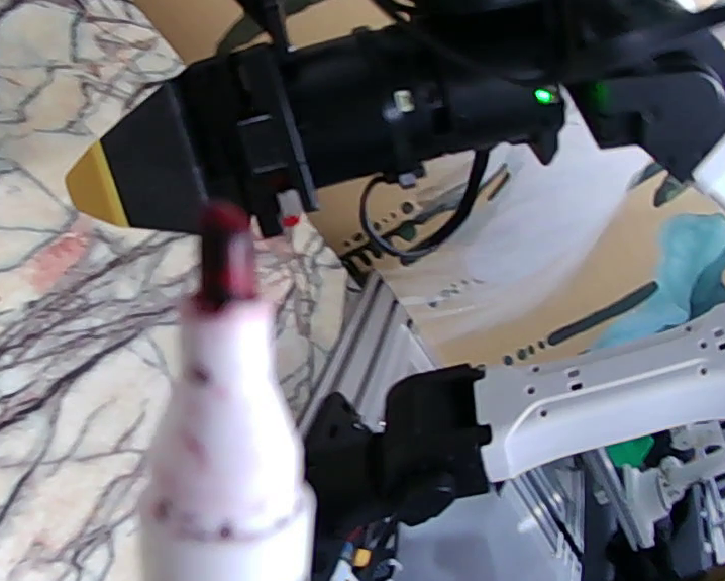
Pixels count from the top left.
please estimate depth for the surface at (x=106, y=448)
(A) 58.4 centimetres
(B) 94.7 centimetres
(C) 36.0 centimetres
C

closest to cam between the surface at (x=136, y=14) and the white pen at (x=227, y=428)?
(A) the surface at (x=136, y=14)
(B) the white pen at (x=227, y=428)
B

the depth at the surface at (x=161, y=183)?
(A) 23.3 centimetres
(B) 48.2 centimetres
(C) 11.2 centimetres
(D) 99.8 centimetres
A

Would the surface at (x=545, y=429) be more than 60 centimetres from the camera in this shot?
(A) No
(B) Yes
A

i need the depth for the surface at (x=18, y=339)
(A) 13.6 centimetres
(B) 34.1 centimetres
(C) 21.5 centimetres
B

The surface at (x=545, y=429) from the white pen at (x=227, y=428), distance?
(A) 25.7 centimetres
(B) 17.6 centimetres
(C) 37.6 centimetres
C

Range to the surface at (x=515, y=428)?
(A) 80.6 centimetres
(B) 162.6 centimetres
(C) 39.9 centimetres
C

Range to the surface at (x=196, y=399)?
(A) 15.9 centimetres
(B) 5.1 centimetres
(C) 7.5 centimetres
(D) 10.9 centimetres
B

